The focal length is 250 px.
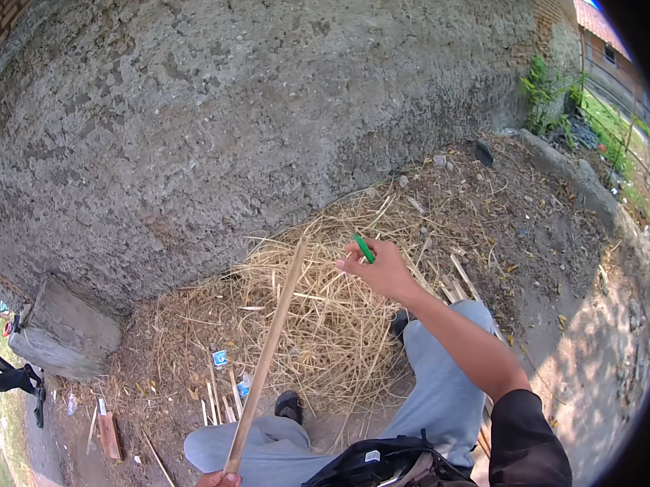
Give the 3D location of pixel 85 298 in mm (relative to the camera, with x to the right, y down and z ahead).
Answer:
(-1180, 282, 798)

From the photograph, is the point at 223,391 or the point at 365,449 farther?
the point at 223,391

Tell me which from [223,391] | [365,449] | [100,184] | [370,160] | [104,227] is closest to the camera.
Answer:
[365,449]

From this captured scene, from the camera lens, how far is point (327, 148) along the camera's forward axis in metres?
0.97

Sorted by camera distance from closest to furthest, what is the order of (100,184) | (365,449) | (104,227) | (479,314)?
(365,449) < (479,314) < (100,184) < (104,227)

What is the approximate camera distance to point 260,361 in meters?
0.37

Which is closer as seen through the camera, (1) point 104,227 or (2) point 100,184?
(2) point 100,184

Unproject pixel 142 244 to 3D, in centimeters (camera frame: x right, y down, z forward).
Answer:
(-76.2, 0.6, 85.6)

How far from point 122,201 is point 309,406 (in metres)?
1.01

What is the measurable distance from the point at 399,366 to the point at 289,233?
74.0 centimetres

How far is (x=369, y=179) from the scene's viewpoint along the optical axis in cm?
120.3

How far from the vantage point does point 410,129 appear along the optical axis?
110.1cm

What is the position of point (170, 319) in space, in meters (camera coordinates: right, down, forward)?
(-0.721, 0.367, 0.985)

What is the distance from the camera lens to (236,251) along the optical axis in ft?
3.65

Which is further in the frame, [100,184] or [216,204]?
[216,204]

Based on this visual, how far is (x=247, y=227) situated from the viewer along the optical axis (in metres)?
1.05

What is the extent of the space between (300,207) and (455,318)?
0.90m

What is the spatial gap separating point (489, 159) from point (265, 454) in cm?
163.9

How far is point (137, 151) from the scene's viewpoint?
2.026 feet

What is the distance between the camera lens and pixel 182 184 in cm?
78.3

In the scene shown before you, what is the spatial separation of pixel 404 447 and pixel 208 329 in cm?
92.9

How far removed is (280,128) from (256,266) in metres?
0.54

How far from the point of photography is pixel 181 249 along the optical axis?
96.2 cm
